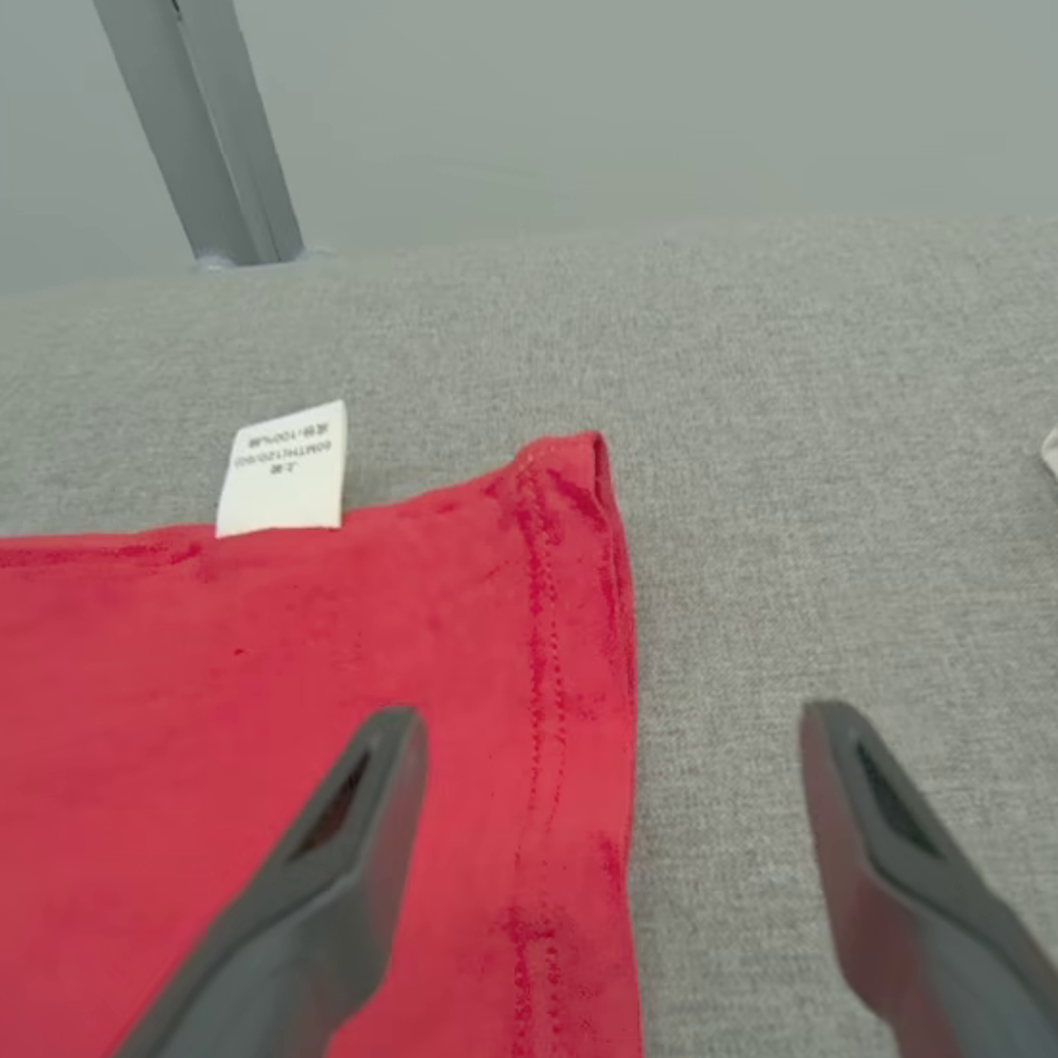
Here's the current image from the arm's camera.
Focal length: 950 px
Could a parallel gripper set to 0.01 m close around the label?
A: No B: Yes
A: No
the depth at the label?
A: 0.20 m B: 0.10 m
A: 0.20 m
